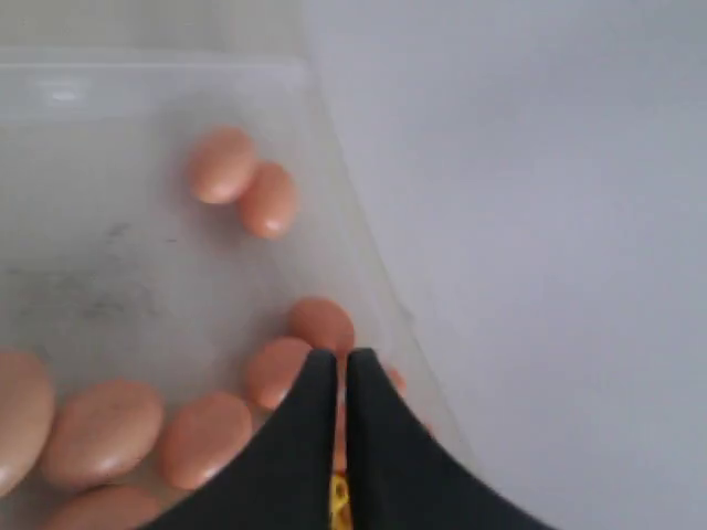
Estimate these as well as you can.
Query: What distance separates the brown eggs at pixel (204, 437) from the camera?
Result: approximately 27 centimetres
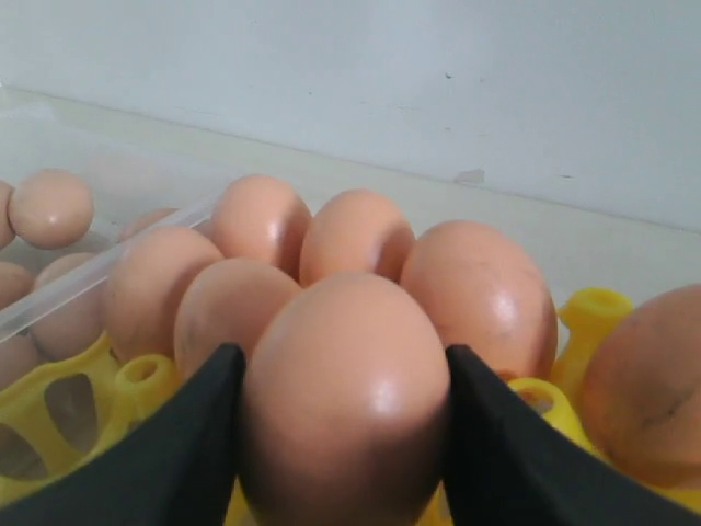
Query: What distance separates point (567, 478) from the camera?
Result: approximately 7 centimetres
